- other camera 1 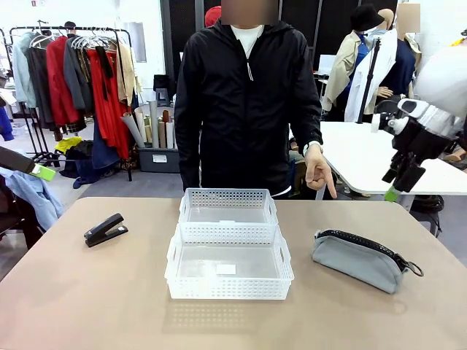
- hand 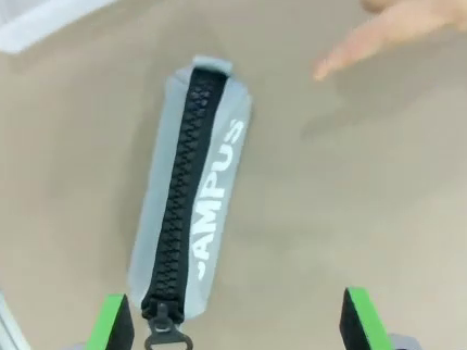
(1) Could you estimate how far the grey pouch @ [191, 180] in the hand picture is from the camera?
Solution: Somewhere near 27.1 cm.
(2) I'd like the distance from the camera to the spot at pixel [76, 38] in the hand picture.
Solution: The camera is 35.4 cm from the spot at pixel [76, 38] in the hand picture.
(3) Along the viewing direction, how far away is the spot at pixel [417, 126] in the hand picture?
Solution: Approximately 37.5 cm.
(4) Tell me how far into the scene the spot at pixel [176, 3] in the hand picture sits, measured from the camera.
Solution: About 35.8 cm.
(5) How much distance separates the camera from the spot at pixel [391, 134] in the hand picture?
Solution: The camera is 37.4 cm from the spot at pixel [391, 134] in the hand picture.
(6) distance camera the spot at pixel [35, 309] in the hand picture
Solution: The camera is 36.4 cm from the spot at pixel [35, 309] in the hand picture.
